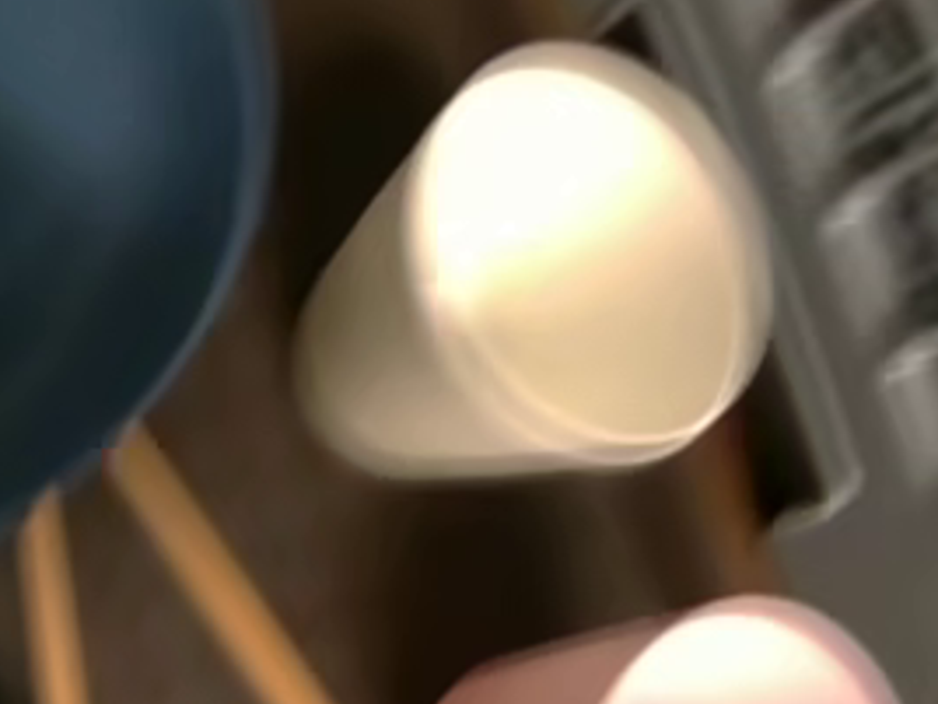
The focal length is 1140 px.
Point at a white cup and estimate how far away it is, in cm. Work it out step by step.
Pixel: (439, 366)
Endpoints: (389, 182), (708, 422)
Size in the image = sqrt((708 - 389)^2 + (422 - 182)^2) = 399 px
Real size ≈ 7.3 cm
Distance = focal length * real size / size in the image = 1140 * 7.3 / 399 = 20.9 cm
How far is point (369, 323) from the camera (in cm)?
22.1
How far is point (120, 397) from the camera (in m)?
0.201
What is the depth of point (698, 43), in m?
0.297
